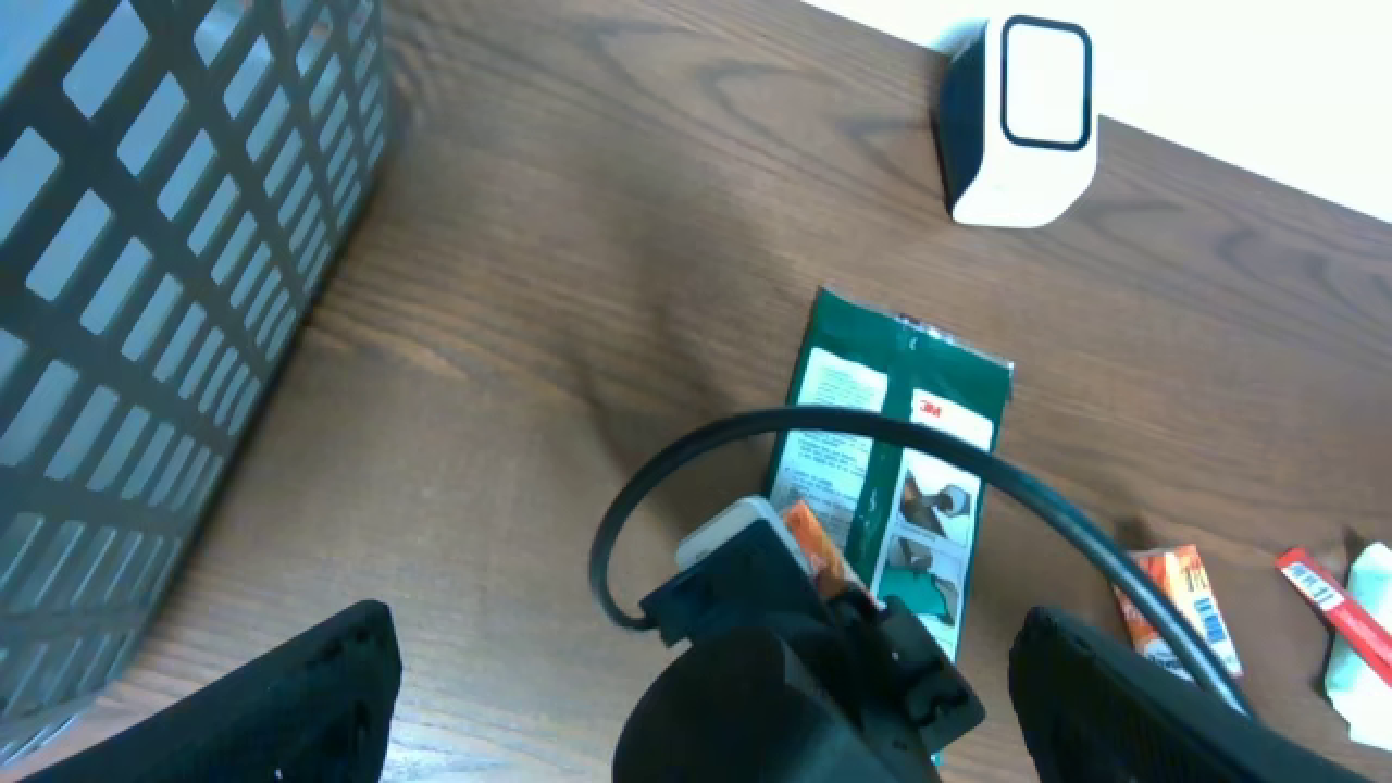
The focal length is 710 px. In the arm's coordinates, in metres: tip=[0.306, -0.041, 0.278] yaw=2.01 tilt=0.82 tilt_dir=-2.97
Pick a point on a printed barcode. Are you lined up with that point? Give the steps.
Printed barcode: at (1206, 607)
Spot straight below the gripper: (543, 634)
Gap right in the image ~ 0.369 m
Gap up in the image ~ 0.018 m
Image right, in the arm's axes = (cos(yaw), sin(yaw)) = (cos(2.01), sin(2.01)) = (-0.425, 0.905)
Image up, in the arm's axes = (-sin(yaw), cos(yaw)) = (-0.905, -0.425)
Move = gap right * image right + gap up * image up = 0.369 * (-0.425, 0.905) + 0.018 * (-0.905, -0.425) = (-0.173, 0.326) m
New position = tip + move = (0.306, -0.041) + (-0.173, 0.326) = (0.133, 0.285) m
Distance to move = sqrt((-0.173)**2 + 0.326**2) = 0.369 m
Lined up (within 0.02 m)? 0.369 >= 0.02, so no
